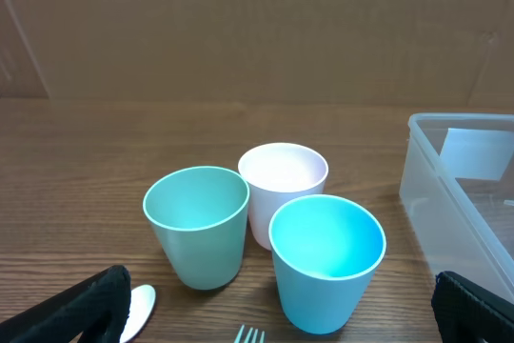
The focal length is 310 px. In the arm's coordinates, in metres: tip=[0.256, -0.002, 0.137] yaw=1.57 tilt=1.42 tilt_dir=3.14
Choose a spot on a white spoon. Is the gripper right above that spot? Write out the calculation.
White spoon: pixel (143, 293)
Going straight down, the gripper lands: below the image
Offset right in the image ~ -0.109 m
Offset up in the image ~ 0.090 m
Image right, in the arm's axes = (cos(yaw), sin(yaw)) = (cos(1.57), sin(1.57)) = (0.001, 1.000)
Image up, in the arm's axes = (-sin(yaw), cos(yaw)) = (-1.000, 0.001)
Move = offset right * image right + offset up * image up = -0.109 * (0.001, 1.000) + 0.090 * (-1.000, 0.001) = (-0.090, -0.109) m
Target = tip + move = (0.256, -0.002) + (-0.090, -0.109) = (0.166, -0.111) m
Length of the move = sqrt((-0.090)**2 + (-0.109)**2) = 0.141 m
Lined up (within 0.02 m)? 0.141 >= 0.02, so no
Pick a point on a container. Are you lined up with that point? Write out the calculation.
Container: pixel (494, 187)
Going straight down, the gripper lands: below the image
Offset right in the image ~ 0.257 m
Offset up in the image ~ 0.235 m
Image right, in the arm's axes = (cos(yaw), sin(yaw)) = (cos(1.57), sin(1.57)) = (0.001, 1.000)
Image up, in the arm's axes = (-sin(yaw), cos(yaw)) = (-1.000, 0.001)
Move = offset right * image right + offset up * image up = 0.257 * (0.001, 1.000) + 0.235 * (-1.000, 0.001) = (-0.235, 0.257) m
Target = tip + move = (0.256, -0.002) + (-0.235, 0.257) = (0.021, 0.255) m
Length of the move = sqrt((-0.235)**2 + 0.257**2) = 0.348 m
Lined up (within 0.02 m)? 0.348 >= 0.02, so no
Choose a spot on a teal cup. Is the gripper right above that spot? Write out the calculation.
Teal cup: pixel (195, 200)
Going straight down, the gripper lands: below the image
Offset right in the image ~ -0.075 m
Offset up in the image ~ 0.153 m
Image right, in the arm's axes = (cos(yaw), sin(yaw)) = (cos(1.57), sin(1.57)) = (0.001, 1.000)
Image up, in the arm's axes = (-sin(yaw), cos(yaw)) = (-1.000, 0.001)
Move = offset right * image right + offset up * image up = -0.075 * (0.001, 1.000) + 0.153 * (-1.000, 0.001) = (-0.153, -0.075) m
Target = tip + move = (0.256, -0.002) + (-0.153, -0.075) = (0.103, -0.077) m
Length of the move = sqrt((-0.153)**2 + (-0.075)**2) = 0.170 m
Lined up (within 0.02 m)? 0.170 >= 0.02, so no
